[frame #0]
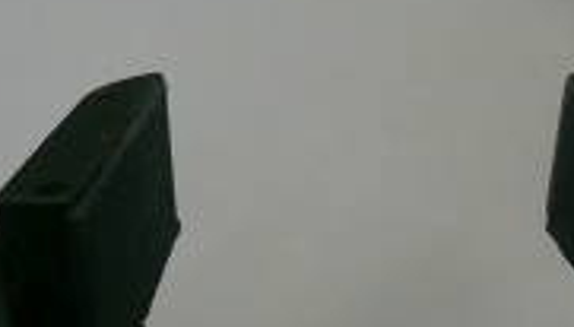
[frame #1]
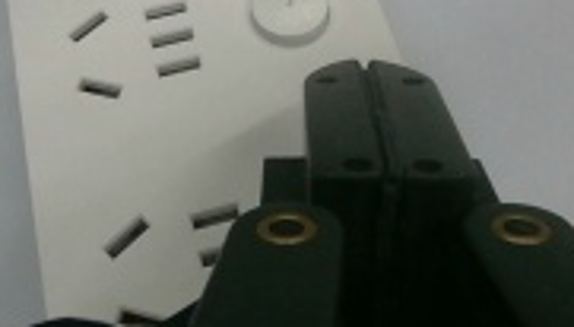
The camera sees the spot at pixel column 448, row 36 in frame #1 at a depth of 16.6 centimetres.
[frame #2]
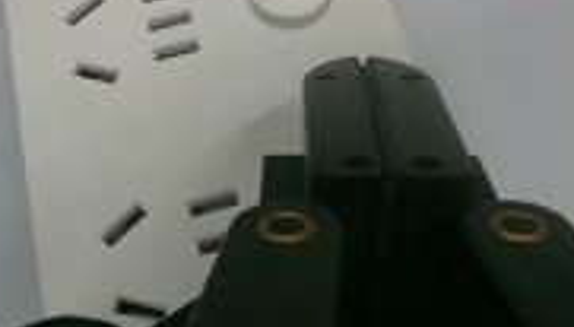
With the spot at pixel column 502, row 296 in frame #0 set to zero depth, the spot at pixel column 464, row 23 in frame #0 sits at 11.3 centimetres.
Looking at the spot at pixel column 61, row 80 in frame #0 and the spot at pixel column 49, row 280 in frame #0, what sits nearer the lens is the spot at pixel column 49, row 280 in frame #0.
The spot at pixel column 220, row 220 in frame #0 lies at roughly 22.5 centimetres from the camera.
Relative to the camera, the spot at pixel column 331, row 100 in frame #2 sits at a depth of 9.8 centimetres.
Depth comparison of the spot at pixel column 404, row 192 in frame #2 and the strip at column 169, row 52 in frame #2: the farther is the strip at column 169, row 52 in frame #2.
